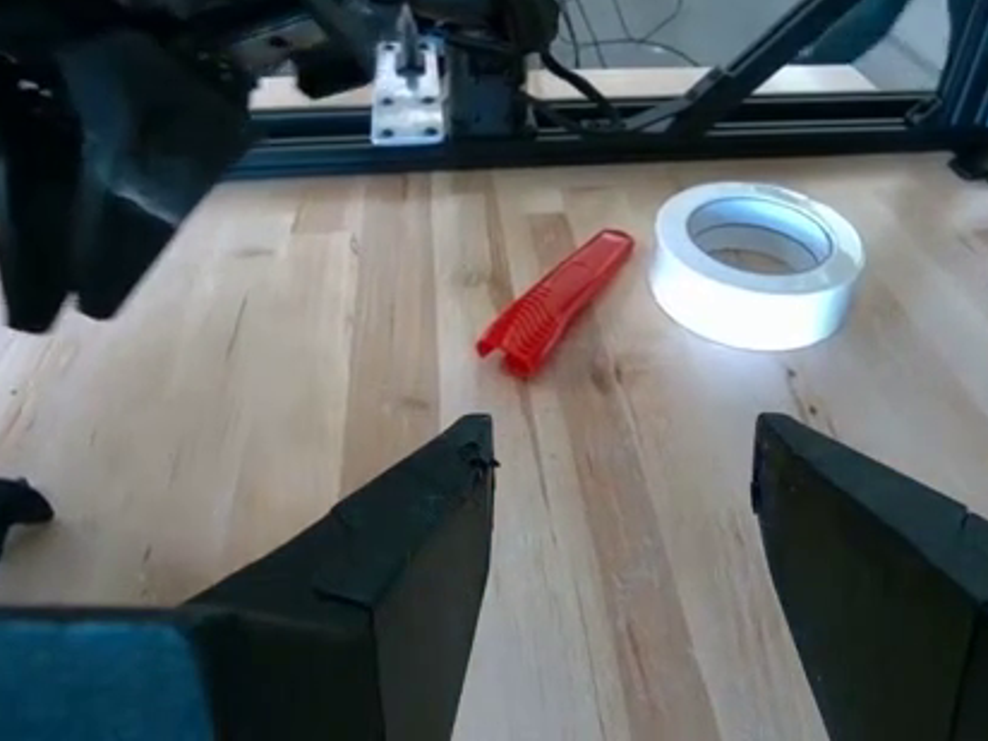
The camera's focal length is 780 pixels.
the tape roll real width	10.7 centimetres
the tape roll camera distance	39.9 centimetres
